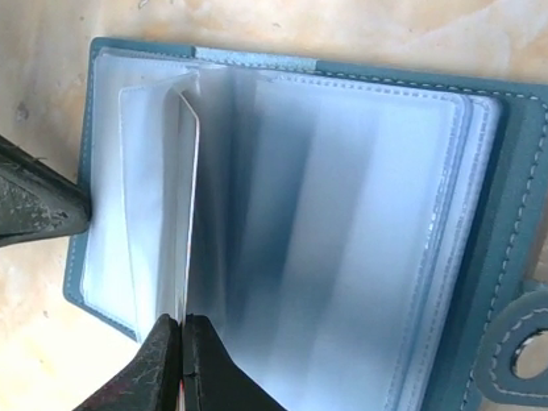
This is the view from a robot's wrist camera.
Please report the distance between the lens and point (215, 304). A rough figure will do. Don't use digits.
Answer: seven inches
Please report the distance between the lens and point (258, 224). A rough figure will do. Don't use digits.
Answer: seven inches
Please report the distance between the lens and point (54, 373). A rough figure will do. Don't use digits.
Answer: nine inches
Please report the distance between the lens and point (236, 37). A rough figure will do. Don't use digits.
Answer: seven inches
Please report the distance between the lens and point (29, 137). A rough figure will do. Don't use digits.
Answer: nine inches
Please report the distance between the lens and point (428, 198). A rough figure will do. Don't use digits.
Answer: five inches
